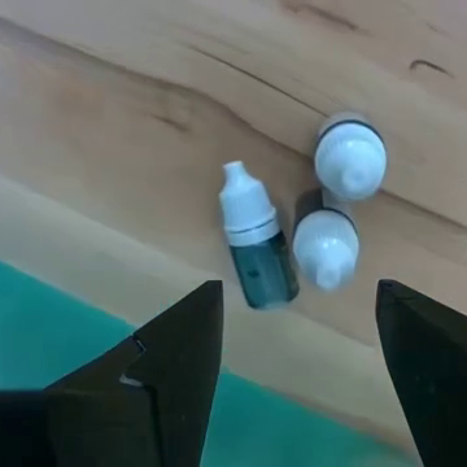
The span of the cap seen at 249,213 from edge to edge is 1.5 cm.
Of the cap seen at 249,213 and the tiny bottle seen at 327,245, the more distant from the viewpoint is the cap.
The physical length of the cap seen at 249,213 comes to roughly 2.6 cm.
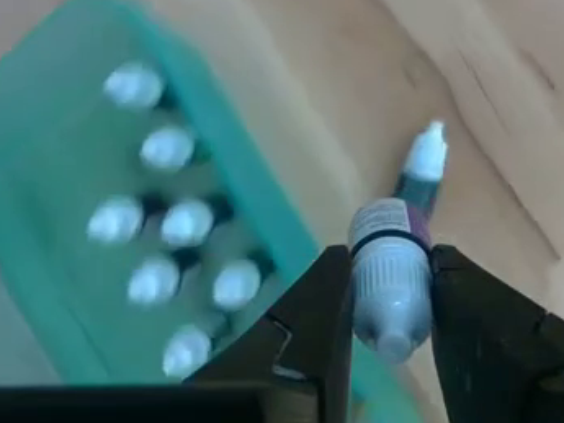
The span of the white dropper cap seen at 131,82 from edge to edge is 2.3 cm.
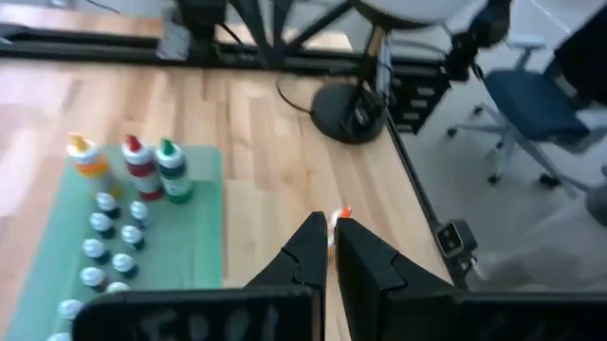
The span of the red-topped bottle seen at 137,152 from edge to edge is 3.1 cm.
